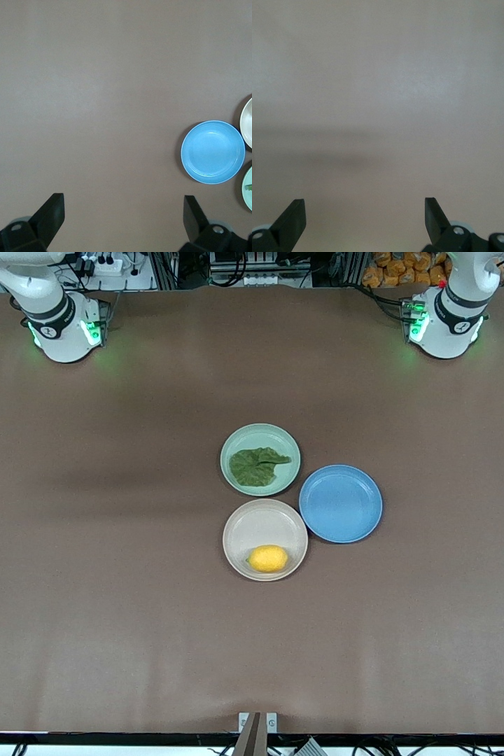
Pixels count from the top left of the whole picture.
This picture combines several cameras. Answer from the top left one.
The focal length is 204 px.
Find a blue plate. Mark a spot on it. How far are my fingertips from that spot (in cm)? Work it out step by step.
Where the fingertips would meet: pixel (124, 205), depth ≈ 16.4 cm
Blue plate: pixel (212, 152), depth ≈ 63.2 cm
Forward = object depth - fingertip depth = 63.2 - 16.4 = 46.8 cm
Right of the fingertips ≈ 24.6 cm
Down from the fingertips ≈ 1.3 cm
Straight-line distance = sqrt(forward^2 + right^2 + down^2) = sqrt(46.8^2 + 24.6^2 + 1.3^2) = 52.9 cm
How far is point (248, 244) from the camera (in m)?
0.098
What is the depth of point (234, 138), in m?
0.616
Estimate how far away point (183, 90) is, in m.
0.623
